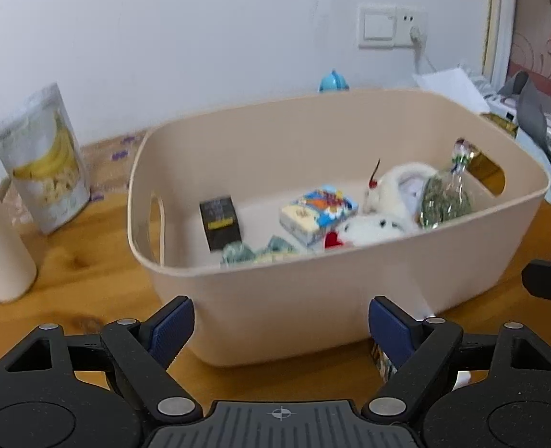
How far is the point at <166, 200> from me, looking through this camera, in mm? That's 306 mm.
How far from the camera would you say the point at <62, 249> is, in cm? Depth: 35.3 cm.
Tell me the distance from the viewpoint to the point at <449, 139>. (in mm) Approximately 328 mm.
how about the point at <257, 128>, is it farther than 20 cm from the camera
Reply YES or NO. YES
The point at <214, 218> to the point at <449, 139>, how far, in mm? 245 mm
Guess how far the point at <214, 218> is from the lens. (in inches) It's about 12.7 in away.
